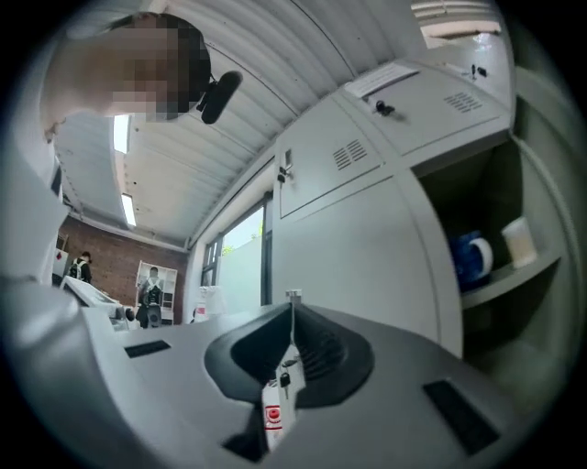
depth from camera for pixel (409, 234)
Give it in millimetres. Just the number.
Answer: 157
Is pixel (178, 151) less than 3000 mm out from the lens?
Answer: yes
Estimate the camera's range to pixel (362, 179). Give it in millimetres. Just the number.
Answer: 226
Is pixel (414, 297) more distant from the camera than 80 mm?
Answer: yes
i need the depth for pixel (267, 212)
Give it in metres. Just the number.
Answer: 1.713
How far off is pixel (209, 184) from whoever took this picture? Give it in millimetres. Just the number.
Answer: 1978
